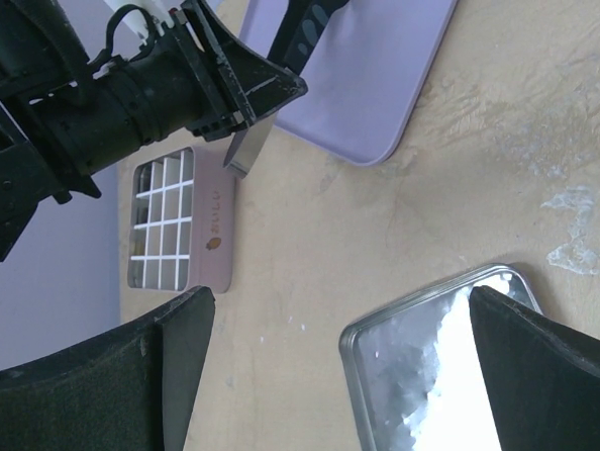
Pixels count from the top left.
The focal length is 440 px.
which way from the purple tray seen at (374,53) is the gripper in the image, left or right?
Left

Judging by the photo, are the gripper fingertips left of the silver tin seen at (424,424) or right of it?
Left

moving the gripper 100 mm forward: do the fingertips end up past the purple tray seen at (374,53)? Reply YES or NO.
NO

